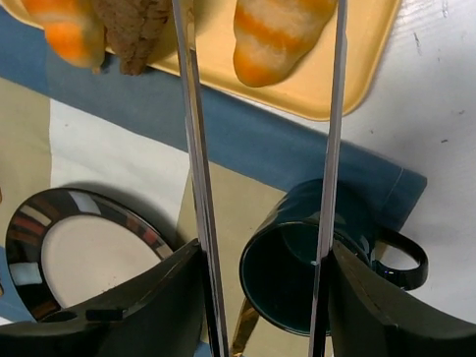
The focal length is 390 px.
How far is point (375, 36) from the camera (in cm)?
25.6
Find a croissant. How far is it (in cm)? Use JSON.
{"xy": [286, 1], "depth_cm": 23.0}
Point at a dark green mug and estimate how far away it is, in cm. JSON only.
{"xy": [277, 265], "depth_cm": 30.4}
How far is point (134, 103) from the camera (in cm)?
31.5
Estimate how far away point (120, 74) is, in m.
0.307
